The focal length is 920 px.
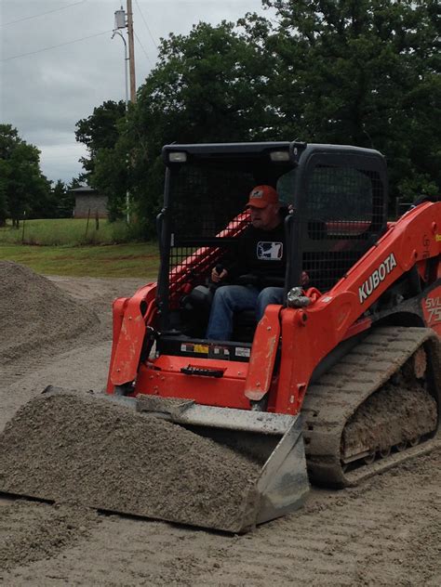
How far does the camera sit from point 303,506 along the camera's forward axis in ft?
17.1

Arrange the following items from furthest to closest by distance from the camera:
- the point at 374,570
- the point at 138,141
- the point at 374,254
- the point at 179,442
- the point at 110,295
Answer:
the point at 138,141 → the point at 110,295 → the point at 374,254 → the point at 179,442 → the point at 374,570

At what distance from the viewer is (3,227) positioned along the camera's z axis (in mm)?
60531

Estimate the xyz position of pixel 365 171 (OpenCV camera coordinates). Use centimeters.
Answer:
(103, -87, 653)

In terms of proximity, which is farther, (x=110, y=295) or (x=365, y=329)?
(x=110, y=295)

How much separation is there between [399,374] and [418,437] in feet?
1.52

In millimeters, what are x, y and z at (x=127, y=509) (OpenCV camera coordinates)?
(-497, 1162, 4945)

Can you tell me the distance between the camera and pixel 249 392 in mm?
5539

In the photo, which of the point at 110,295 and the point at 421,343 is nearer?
the point at 421,343

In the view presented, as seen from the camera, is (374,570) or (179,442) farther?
(179,442)

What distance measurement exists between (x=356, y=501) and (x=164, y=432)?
3.95 feet

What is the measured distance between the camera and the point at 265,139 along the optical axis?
2403 cm

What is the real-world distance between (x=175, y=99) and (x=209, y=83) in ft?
3.55

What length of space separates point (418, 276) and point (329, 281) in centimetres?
109

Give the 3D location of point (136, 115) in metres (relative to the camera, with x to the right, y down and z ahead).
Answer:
(-2.28, -4.83, 24.97)

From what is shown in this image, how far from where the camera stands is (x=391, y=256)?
6.50 m

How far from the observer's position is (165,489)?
4941 mm

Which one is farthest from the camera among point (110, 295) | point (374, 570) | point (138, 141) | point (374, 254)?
point (138, 141)

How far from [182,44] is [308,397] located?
21.0m

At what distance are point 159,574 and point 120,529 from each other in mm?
650

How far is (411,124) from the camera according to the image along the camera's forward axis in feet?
71.6

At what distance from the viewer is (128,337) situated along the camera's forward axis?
6195 mm

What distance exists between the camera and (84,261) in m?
25.8
